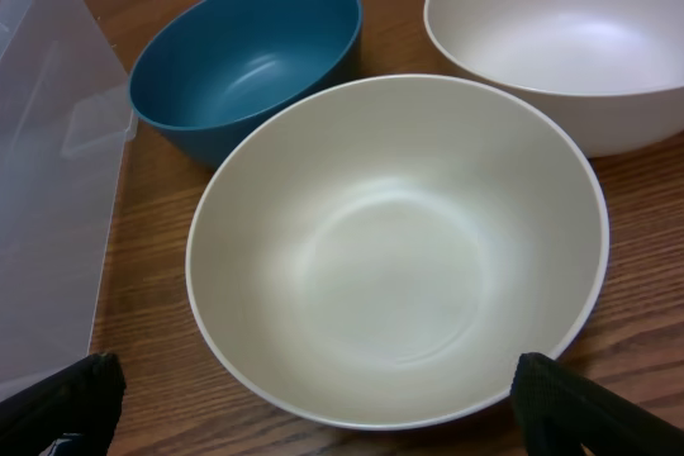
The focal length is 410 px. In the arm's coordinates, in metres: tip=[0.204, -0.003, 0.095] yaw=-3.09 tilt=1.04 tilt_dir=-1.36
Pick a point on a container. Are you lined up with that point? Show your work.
Container: pixel (20, 114)
Going straight down, the gripper lands at: (347, 413)
Gap right in the image ~ -0.168 m
Gap up in the image ~ 0.149 m
Image right, in the arm's axes = (cos(yaw), sin(yaw)) = (cos(-3.09), sin(-3.09)) = (-0.999, -0.052)
Image up, in the arm's axes = (-sin(yaw), cos(yaw)) = (0.052, -0.999)
Move = gap right * image right + gap up * image up = -0.168 * (-0.999, -0.052) + 0.149 * (0.052, -0.999) = (0.176, -0.140) m
Goal = tip + move = (0.204, -0.003) + (0.176, -0.140) = (0.380, -0.143) m
Distance to move = sqrt(0.176**2 + (-0.140)**2) = 0.225 m
Lined up (within 0.02 m)? 0.225 >= 0.02, so no
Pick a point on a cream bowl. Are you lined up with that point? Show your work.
Cream bowl: pixel (398, 246)
Going straight down, the gripper lands at: (347, 413)
Gap right in the image ~ 0.021 m
Gap up in the image ~ 0.097 m
Image right, in the arm's axes = (cos(yaw), sin(yaw)) = (cos(-3.09), sin(-3.09)) = (-0.999, -0.052)
Image up, in the arm's axes = (-sin(yaw), cos(yaw)) = (0.052, -0.999)
Move = gap right * image right + gap up * image up = 0.021 * (-0.999, -0.052) + 0.097 * (0.052, -0.999) = (-0.016, -0.098) m
Goal = tip + move = (0.204, -0.003) + (-0.016, -0.098) = (0.188, -0.101) m
Distance to move = sqrt((-0.016)**2 + (-0.098)**2) = 0.099 m
Lined up (within 0.02 m)? 0.099 >= 0.02, so no
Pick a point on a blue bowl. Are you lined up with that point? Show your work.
Blue bowl: pixel (246, 55)
Going straight down, the gripper lands at: (347, 413)
Gap right in the image ~ -0.084 m
Gap up in the image ~ 0.291 m
Image right, in the arm's axes = (cos(yaw), sin(yaw)) = (cos(-3.09), sin(-3.09)) = (-0.999, -0.052)
Image up, in the arm's axes = (-sin(yaw), cos(yaw)) = (0.052, -0.999)
Move = gap right * image right + gap up * image up = -0.084 * (-0.999, -0.052) + 0.291 * (0.052, -0.999) = (0.099, -0.286) m
Goal = tip + move = (0.204, -0.003) + (0.099, -0.286) = (0.303, -0.289) m
Distance to move = sqrt(0.099**2 + (-0.286)**2) = 0.303 m
Lined up (within 0.02 m)? 0.303 >= 0.02, so no
